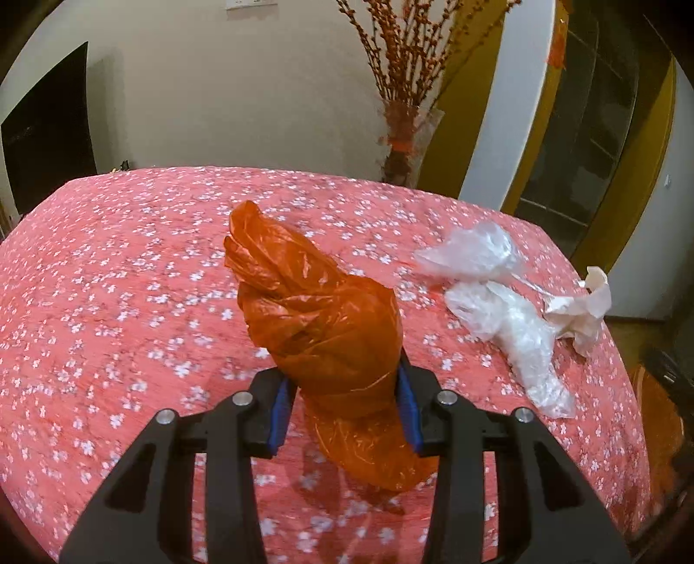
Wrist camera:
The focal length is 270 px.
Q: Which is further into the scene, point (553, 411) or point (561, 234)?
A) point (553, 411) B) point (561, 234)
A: B
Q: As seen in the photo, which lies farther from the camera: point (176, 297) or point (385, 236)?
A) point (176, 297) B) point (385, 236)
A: B
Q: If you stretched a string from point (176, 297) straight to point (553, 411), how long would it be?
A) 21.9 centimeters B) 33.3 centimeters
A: B
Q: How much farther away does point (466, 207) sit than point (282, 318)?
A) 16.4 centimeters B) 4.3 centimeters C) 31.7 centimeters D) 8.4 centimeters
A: C
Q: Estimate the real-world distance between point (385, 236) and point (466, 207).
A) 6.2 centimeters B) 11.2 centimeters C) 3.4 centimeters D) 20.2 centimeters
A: D
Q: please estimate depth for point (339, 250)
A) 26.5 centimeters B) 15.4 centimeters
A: A
